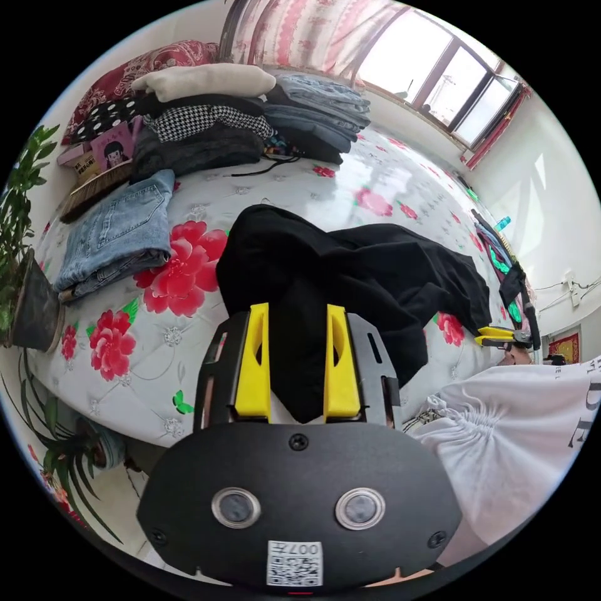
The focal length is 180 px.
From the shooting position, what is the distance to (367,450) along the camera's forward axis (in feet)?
0.140

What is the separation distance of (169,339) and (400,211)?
2.468 ft

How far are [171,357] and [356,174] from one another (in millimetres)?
796

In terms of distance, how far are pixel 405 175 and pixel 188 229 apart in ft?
3.477

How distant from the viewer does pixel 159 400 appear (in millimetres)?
202

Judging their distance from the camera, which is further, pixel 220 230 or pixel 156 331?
pixel 220 230

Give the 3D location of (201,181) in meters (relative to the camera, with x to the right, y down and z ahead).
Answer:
(-0.287, -0.350, 0.380)

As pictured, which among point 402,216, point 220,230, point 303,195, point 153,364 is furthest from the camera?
point 402,216

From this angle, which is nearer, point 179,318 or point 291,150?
point 179,318

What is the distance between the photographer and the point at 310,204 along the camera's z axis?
42.3 cm

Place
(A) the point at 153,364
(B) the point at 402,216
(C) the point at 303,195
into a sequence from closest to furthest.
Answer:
(A) the point at 153,364
(C) the point at 303,195
(B) the point at 402,216

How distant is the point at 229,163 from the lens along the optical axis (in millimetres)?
415

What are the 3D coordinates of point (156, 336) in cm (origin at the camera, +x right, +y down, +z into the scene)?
(-25.3, 5.6, 24.0)

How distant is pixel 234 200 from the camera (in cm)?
37.4

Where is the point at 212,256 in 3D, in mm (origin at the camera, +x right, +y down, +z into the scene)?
(-176, -94, 311)

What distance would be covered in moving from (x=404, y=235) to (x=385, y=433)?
21.66 inches

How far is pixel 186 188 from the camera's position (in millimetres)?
361

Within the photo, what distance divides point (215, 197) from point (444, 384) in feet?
2.411

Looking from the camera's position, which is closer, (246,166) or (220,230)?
(220,230)

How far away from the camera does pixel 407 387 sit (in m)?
0.298

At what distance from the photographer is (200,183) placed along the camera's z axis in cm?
37.5

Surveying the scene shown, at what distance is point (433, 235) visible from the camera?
53.5cm

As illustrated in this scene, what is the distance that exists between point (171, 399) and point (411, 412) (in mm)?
445
